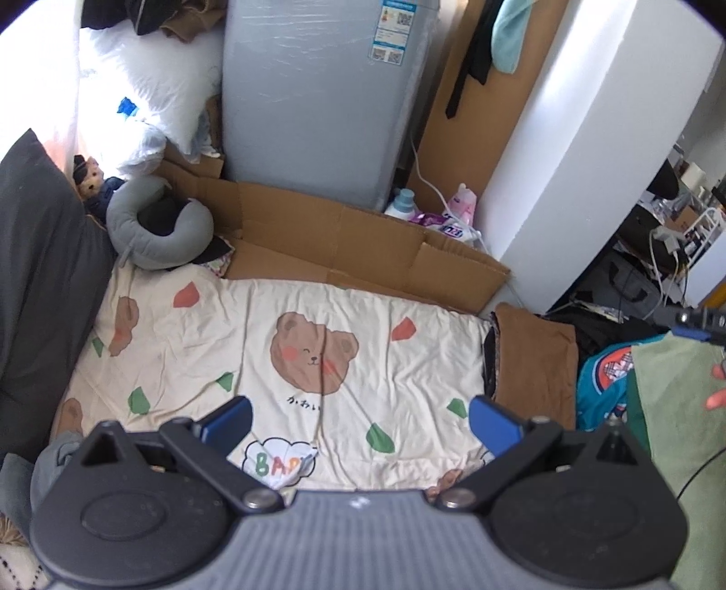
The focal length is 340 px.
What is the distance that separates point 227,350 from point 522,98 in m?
0.979

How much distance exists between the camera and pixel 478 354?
80.6 cm

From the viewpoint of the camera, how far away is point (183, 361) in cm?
65.1

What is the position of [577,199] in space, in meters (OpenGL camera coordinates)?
(0.472, 0.249, -0.559)

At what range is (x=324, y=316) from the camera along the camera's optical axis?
80.3 cm

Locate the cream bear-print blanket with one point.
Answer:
[291, 350]

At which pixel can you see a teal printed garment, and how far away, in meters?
(606, 377), 0.616 meters

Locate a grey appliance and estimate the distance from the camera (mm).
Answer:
(318, 100), 594 mm

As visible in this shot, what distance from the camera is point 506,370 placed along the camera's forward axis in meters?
0.669

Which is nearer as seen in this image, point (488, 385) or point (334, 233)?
point (488, 385)

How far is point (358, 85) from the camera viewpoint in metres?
0.556

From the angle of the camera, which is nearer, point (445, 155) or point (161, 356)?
point (161, 356)

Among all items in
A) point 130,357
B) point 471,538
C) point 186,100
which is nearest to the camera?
point 471,538

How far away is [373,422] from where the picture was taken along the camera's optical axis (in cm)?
66.9

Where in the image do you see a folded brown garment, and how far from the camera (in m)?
(536, 363), 0.684 m

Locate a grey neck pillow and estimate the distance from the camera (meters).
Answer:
(159,232), 0.682 meters

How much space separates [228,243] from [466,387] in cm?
73.9

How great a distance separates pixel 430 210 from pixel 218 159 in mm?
641

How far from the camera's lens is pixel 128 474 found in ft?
0.177

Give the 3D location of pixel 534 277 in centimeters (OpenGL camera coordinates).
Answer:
(45.3, 9.7, -75.3)

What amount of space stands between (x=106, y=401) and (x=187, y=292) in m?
0.323

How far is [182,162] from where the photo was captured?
0.688 meters
